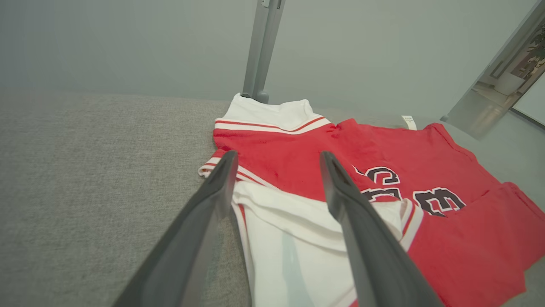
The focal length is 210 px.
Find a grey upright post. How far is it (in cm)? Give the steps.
Location: (262, 47)
Opposite edges: (249, 47), (272, 51)
Size in the image = √((272 − 249)² + (51 − 47)²) = 23 px
Actual size ≈ 6.6 cm
Depth = focal length × actual size ÷ size in the image = 210 × 6.6 ÷ 23 = 60.3 cm
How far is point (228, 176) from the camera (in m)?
0.087
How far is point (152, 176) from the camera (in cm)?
16.8
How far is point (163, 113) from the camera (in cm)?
24.6
